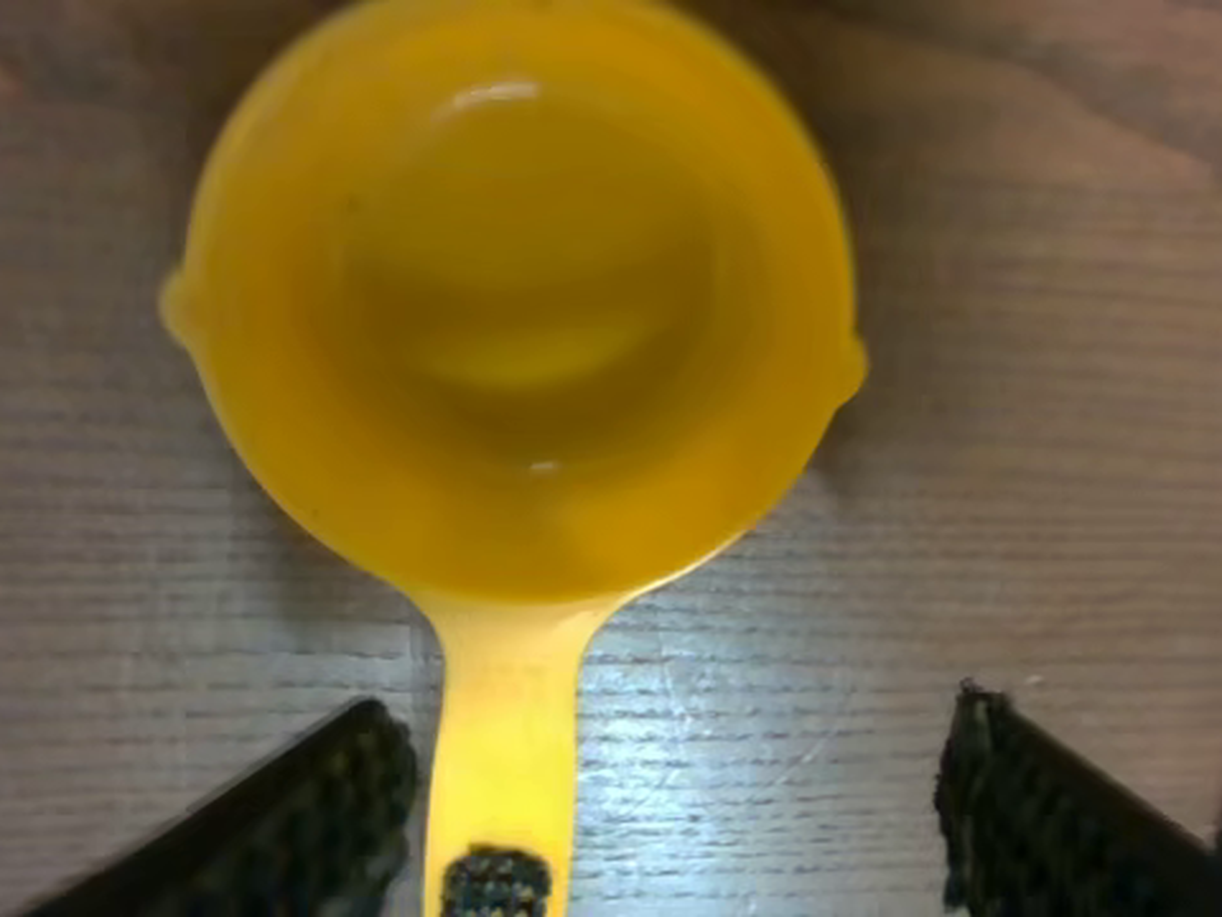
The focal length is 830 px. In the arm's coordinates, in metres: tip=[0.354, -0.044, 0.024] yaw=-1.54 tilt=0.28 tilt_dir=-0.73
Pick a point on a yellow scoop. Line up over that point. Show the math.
Yellow scoop: at (507, 306)
Where the gripper would land: (630, 620)
Offset right in the image: about -0.017 m
Offset up in the image: about 0.049 m
Image right, in the arm's axes = (cos(yaw), sin(yaw)) = (cos(-1.54), sin(-1.54)) = (0.031, -1.000)
Image up, in the arm's axes = (-sin(yaw), cos(yaw)) = (1.000, 0.031)
Move = offset right * image right + offset up * image up = -0.017 * (0.031, -1.000) + 0.049 * (1.000, 0.031) = (0.048, 0.019) m
New position = tip + move = (0.354, -0.044) + (0.048, 0.019) = (0.402, -0.025) m
Distance to move = sqrt(0.048^2 + 0.019^2) = 0.052 m
Lined up to begin with (within 0.02 m)? 0.052 >= 0.02, so no
